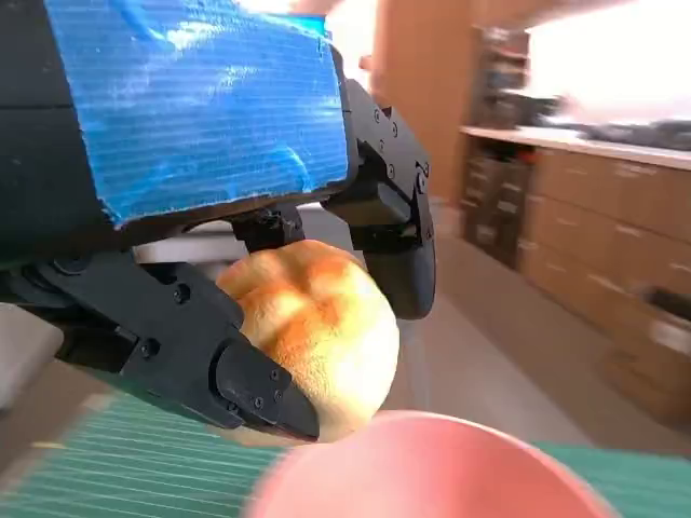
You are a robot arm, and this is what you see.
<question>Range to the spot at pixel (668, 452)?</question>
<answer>I'd say 1.27 m.</answer>
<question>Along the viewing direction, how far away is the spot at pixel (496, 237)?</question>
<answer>2.74 m, roughly.</answer>
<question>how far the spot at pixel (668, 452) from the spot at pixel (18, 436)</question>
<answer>About 1.95 m, straight-line.</answer>
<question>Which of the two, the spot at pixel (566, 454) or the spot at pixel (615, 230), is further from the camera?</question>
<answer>The spot at pixel (615, 230) is further away.</answer>
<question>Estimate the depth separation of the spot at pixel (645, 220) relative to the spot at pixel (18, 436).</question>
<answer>Depth difference is 0.40 m.</answer>
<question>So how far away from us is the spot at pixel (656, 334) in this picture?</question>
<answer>Estimated at 1.40 m.</answer>
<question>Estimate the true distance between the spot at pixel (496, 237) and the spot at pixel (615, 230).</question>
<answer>The distance is about 0.97 m.</answer>
